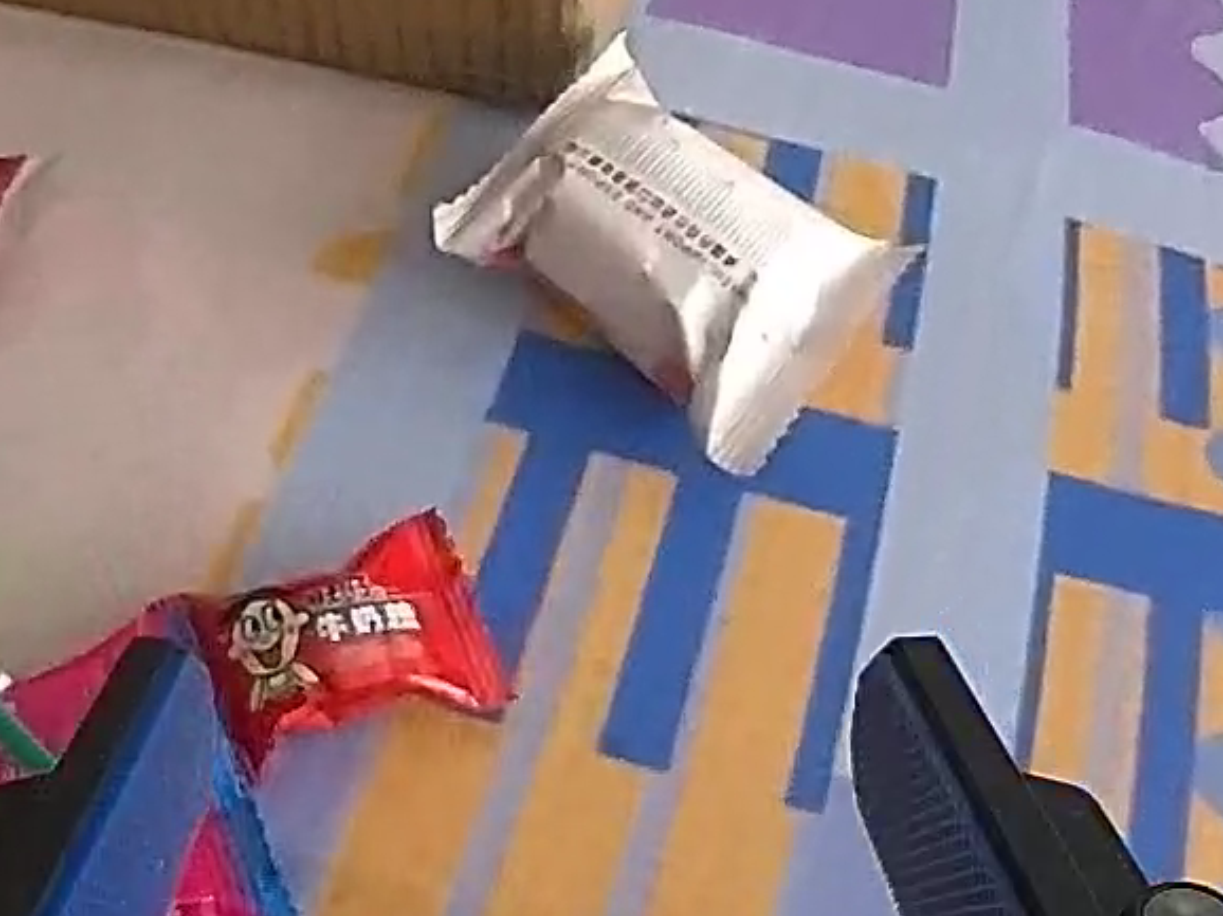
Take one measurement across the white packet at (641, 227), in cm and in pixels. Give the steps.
Actual size ≈ 5.8 cm
Edge pixels: (521, 137), (827, 367)
Size in pixels = √((827 − 521)² + (367 − 137)²) = 383 px
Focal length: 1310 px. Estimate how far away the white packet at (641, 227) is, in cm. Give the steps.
Depth = focal length × actual size / size in pixels = 1310 × 5.8 / 383 = 19.8 cm
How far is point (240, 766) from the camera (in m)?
0.160
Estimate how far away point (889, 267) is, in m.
0.201
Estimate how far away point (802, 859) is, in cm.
15.9
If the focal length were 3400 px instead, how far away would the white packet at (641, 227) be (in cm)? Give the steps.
Depth = focal length × actual size / size in pixels = 3400 × 5.8 / 383 = 51.5 cm
